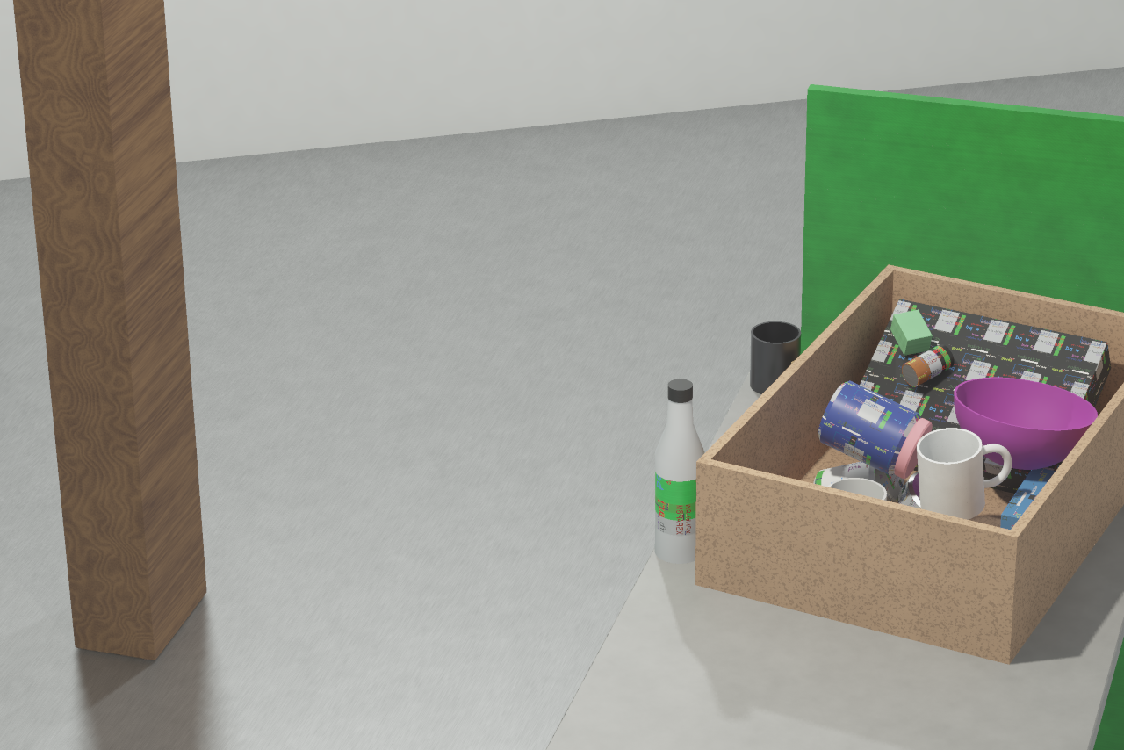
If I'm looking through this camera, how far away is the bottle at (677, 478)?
~384 cm
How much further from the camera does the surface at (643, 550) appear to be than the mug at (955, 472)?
~174 cm
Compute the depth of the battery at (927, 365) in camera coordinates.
~407 cm
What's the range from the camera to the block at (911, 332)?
~411 cm
